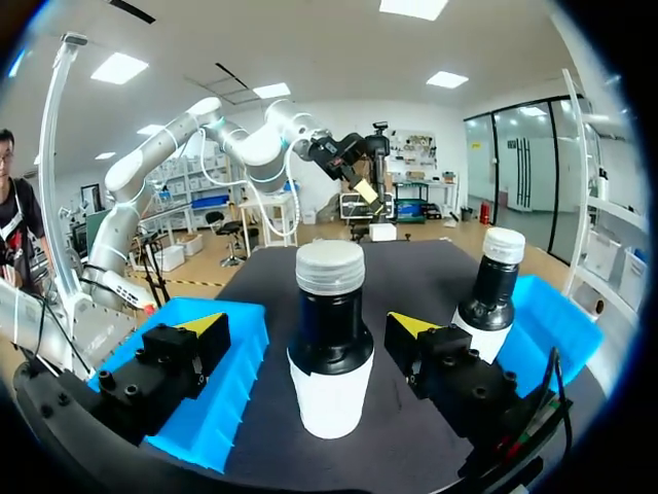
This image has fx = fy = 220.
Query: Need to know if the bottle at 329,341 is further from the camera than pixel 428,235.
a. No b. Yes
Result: a
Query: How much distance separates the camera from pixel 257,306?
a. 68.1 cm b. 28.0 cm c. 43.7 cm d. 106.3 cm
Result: b
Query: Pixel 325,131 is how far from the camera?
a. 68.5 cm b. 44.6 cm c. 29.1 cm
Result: b
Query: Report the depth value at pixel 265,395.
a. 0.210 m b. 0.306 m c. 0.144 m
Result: a
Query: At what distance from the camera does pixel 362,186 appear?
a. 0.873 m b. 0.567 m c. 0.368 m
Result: c
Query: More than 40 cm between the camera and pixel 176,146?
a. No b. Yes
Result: b
